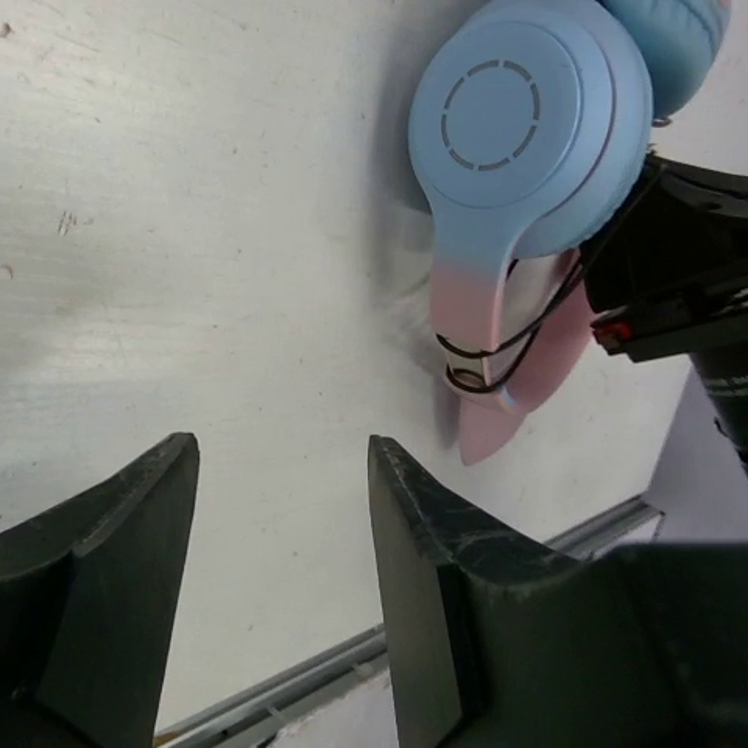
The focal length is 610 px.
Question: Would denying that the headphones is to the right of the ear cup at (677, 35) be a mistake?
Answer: no

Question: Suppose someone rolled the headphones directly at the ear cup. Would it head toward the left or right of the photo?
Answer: right

